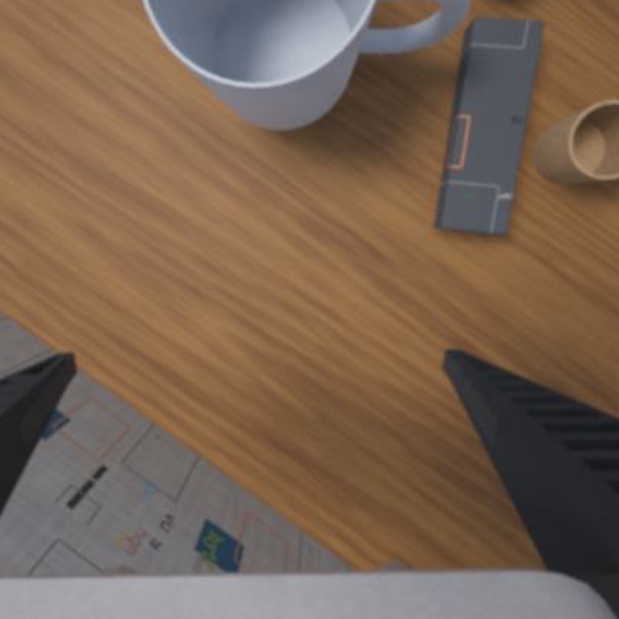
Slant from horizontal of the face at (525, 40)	0 degrees
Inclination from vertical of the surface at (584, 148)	90 degrees
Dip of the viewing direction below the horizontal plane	79 degrees
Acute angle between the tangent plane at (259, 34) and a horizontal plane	0 degrees
